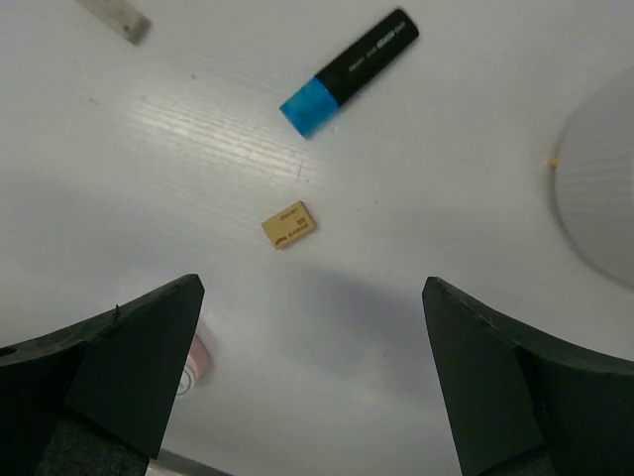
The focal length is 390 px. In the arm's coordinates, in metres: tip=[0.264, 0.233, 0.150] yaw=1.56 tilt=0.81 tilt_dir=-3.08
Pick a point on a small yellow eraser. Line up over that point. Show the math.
Small yellow eraser: at (291, 223)
Going straight down, the gripper lands at: (333, 249)
Error right in the picture ≈ -0.028 m
Error up in the picture ≈ 0.019 m
Picture right, in the arm's axes = (cos(yaw), sin(yaw)) = (cos(1.56), sin(1.56)) = (0.011, 1.000)
Picture up, in the arm's axes = (-sin(yaw), cos(yaw)) = (-1.000, 0.011)
Move = error right × picture right + error up × picture up = -0.028 × (0.011, 1.000) + 0.019 × (-1.000, 0.011) = (-0.019, -0.028) m
Target = tip + move = (0.264, 0.233) + (-0.019, -0.028) = (0.245, 0.205) m
Length of the move = √((-0.019)² + (-0.028)²) = 0.034 m
Lined up already (within 0.02 m)? 0.034 ≥ 0.02, so no
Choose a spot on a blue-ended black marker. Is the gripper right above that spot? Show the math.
Blue-ended black marker: at (362, 61)
Going straight down, the gripper lands at: (333, 249)
Error right in the picture ≈ 0.020 m
Error up in the picture ≈ 0.125 m
Picture right, in the arm's axes = (cos(yaw), sin(yaw)) = (cos(1.56), sin(1.56)) = (0.011, 1.000)
Picture up, in the arm's axes = (-sin(yaw), cos(yaw)) = (-1.000, 0.011)
Move = error right × picture right + error up × picture up = 0.020 × (0.011, 1.000) + 0.125 × (-1.000, 0.011) = (-0.125, 0.021) m
Target = tip + move = (0.264, 0.233) + (-0.125, 0.021) = (0.139, 0.254) m
Length of the move = √((-0.125)² + 0.021²) = 0.127 m
Lined up (within 0.02 m)? 0.127 ≥ 0.02, so no
